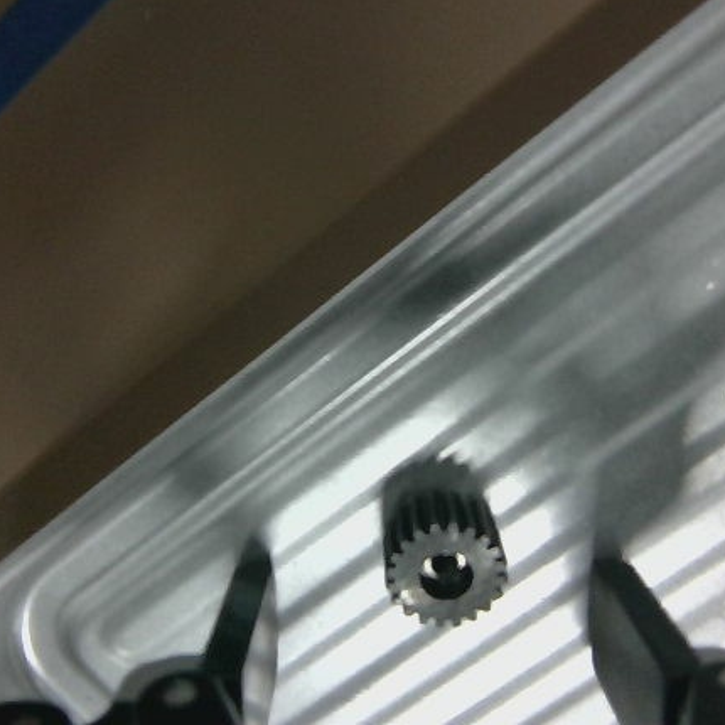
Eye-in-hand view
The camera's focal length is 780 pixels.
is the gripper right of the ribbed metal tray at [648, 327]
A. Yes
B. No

B

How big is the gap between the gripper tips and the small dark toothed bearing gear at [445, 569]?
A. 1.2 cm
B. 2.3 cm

B

